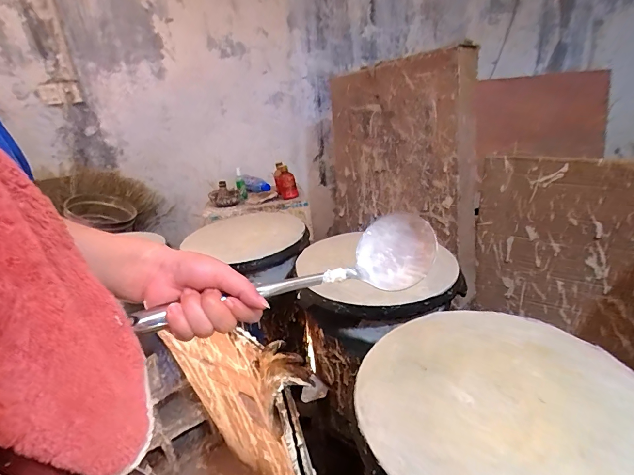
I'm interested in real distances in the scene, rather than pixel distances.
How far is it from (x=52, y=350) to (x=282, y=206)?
1335mm

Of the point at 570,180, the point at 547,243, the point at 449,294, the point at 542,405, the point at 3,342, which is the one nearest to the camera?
the point at 3,342

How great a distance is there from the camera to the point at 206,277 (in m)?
0.332

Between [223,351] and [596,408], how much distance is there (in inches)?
29.91

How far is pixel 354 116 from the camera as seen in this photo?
1.533 meters

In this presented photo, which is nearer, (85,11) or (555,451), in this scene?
(555,451)

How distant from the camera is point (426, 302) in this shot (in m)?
0.733

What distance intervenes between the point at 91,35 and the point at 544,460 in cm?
232.8

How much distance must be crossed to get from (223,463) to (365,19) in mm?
2143

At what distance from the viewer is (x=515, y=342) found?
569mm

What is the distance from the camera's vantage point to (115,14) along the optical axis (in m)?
1.770

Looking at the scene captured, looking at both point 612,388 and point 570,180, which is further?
point 570,180

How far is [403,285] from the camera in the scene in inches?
15.95

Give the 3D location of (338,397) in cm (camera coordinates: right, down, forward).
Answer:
(5.3, 39.0, 87.6)

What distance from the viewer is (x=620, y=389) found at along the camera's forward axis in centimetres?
47.9

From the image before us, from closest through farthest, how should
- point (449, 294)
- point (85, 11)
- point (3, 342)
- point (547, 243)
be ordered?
1. point (3, 342)
2. point (449, 294)
3. point (547, 243)
4. point (85, 11)

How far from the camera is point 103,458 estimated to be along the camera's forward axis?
218mm

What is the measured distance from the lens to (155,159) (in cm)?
202.3

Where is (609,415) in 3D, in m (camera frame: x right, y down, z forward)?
(0.358, 0.218, 0.439)

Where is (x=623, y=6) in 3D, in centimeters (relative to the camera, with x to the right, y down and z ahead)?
(154.9, -116.7, 181.2)

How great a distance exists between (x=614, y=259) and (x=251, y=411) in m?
1.311

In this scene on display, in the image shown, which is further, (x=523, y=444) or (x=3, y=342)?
(x=523, y=444)
